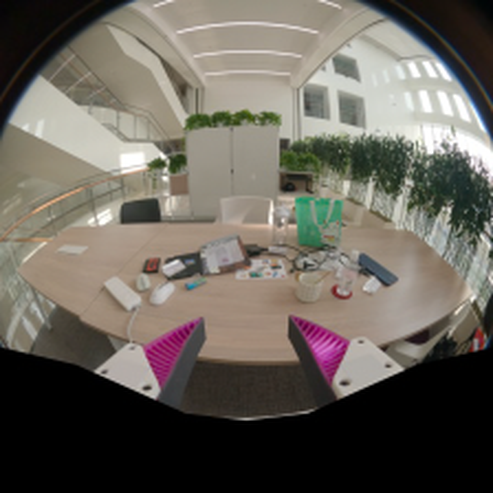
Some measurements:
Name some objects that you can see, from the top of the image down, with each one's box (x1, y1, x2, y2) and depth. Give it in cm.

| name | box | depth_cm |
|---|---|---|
| white chair | [216, 196, 273, 224] | 139.3 |
| green gift bag | [295, 196, 343, 246] | 91.9 |
| black chair | [119, 198, 161, 224] | 159.5 |
| clear plastic bottle | [273, 207, 291, 246] | 91.0 |
| sticker sheet | [235, 260, 286, 280] | 81.3 |
| white computer mouse | [136, 273, 150, 291] | 65.6 |
| beige woven cup | [295, 273, 324, 302] | 59.3 |
| white power strip | [103, 277, 141, 310] | 57.3 |
| white computer mouse | [150, 282, 174, 306] | 61.5 |

